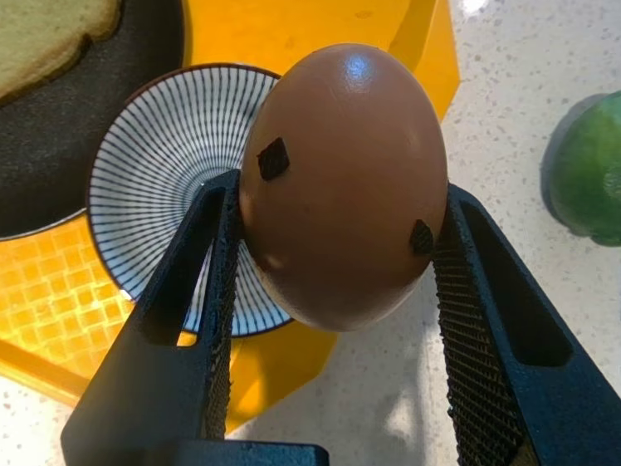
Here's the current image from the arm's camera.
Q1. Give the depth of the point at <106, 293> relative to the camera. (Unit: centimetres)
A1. 27.0 centimetres

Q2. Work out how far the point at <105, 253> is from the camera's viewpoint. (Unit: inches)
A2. 8.4 inches

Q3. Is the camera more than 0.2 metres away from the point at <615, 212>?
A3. yes

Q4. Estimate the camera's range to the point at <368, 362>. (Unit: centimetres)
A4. 29.9 centimetres

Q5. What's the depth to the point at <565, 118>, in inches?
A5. 12.7 inches

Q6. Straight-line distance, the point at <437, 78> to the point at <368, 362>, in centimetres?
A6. 15.8 centimetres

